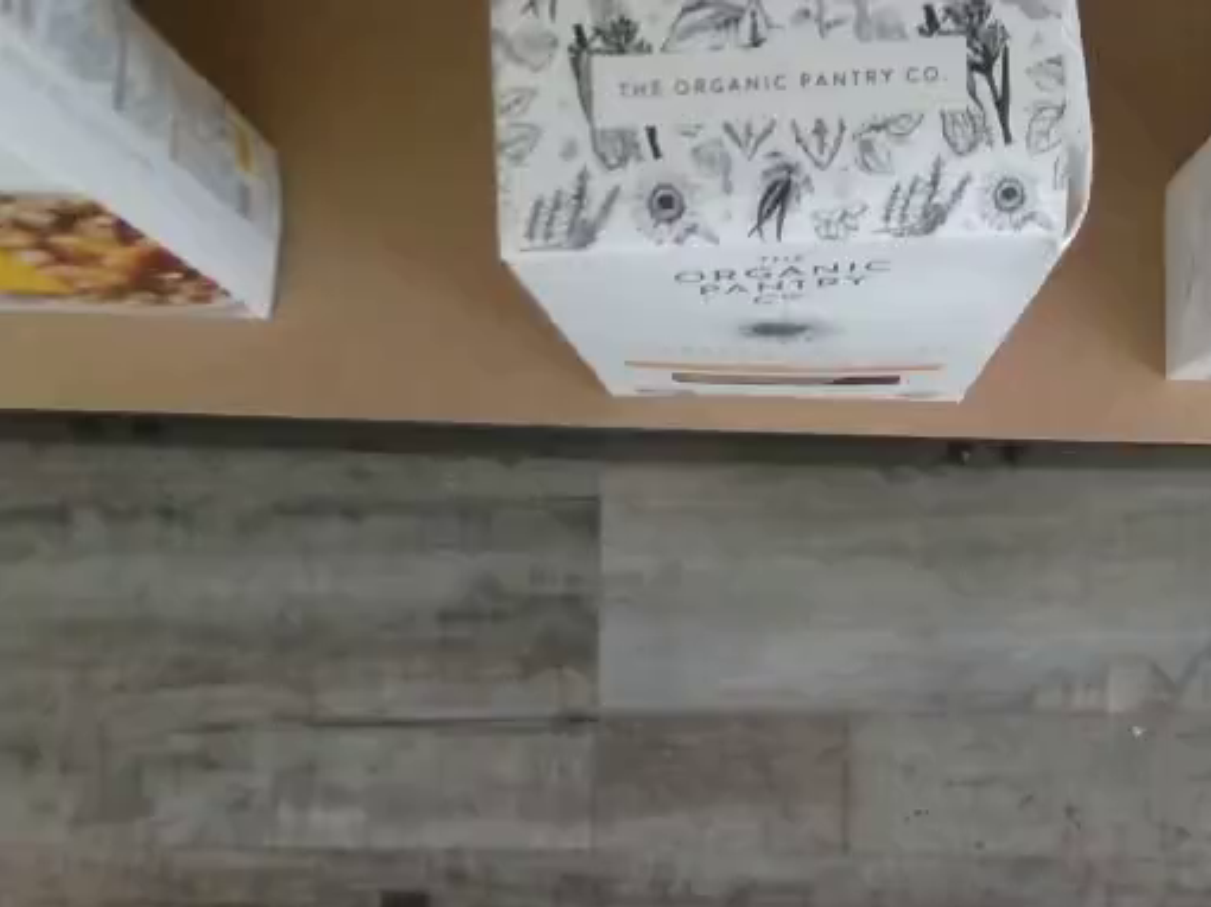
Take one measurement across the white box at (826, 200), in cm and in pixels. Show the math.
Real size ≈ 12.1 cm
Edges: (502, 200), (1086, 200)
Size in the image = 1086 - 502 = 584 px
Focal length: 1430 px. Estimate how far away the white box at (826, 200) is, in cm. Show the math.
Distance = focal length · real size / size in the image = 1430 · 12.1 / 584 = 29.6 cm
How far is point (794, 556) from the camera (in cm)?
55.1
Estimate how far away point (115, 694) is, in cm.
55.1
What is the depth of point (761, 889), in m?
0.545
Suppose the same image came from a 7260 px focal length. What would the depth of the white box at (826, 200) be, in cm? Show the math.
Distance = focal length · real size / size in the image = 7260 · 12.1 / 584 = 150.4 cm
